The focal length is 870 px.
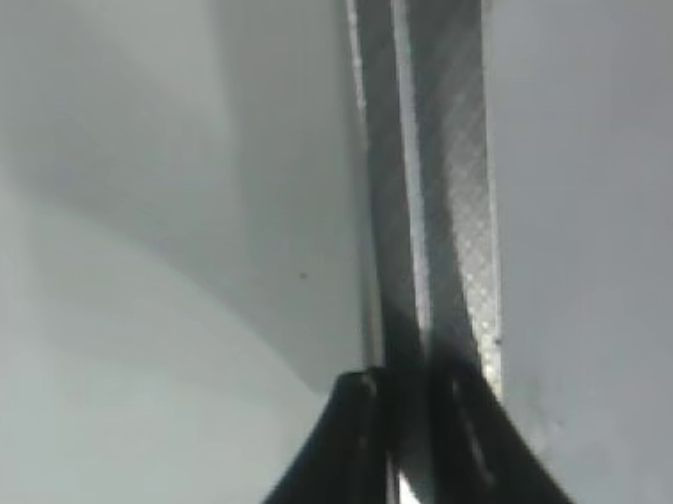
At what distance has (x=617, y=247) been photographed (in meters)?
0.128

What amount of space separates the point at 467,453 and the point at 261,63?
57 millimetres

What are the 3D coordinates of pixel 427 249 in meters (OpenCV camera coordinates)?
(0.013, 0.000, 0.124)

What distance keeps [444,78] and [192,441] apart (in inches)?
2.68

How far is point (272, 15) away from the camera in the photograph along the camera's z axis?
114mm

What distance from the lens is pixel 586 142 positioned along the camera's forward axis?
12.1 centimetres

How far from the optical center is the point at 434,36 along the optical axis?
11.3cm

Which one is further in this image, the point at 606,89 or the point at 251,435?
the point at 251,435

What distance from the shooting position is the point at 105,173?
0.397 ft

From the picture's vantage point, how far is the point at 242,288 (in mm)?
129

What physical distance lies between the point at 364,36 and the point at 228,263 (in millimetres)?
38

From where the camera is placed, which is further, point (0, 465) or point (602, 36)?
point (0, 465)

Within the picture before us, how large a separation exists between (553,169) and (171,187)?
0.054 metres

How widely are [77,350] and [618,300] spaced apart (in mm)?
81

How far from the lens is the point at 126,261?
0.126m

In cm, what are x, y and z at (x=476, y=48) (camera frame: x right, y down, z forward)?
(1.9, -2.7, 11.5)

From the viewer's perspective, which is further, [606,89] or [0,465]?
[0,465]

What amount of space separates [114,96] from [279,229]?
0.094 ft

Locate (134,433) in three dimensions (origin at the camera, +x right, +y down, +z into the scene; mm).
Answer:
(-31, 28, 138)

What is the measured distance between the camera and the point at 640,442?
142mm

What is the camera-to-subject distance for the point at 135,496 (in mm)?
143
